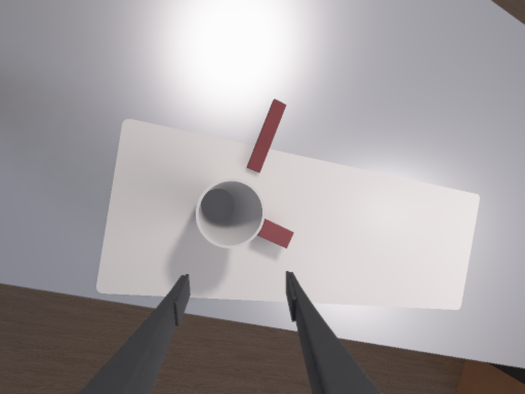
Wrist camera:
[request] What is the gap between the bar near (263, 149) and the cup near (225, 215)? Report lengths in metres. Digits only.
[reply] 0.043
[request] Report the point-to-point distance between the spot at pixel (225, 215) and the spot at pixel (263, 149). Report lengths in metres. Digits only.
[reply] 0.116
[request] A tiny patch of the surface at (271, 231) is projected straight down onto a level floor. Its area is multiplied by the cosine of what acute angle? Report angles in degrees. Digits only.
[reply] 0
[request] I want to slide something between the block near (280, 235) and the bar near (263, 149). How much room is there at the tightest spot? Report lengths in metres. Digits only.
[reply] 0.067
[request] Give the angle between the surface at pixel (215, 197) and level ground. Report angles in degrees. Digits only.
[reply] 0
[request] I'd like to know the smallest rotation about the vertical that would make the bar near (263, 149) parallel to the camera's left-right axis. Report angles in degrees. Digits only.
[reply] 68
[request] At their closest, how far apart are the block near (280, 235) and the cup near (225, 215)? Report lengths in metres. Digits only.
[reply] 0.035
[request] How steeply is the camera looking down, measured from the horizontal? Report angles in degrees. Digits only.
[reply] 73
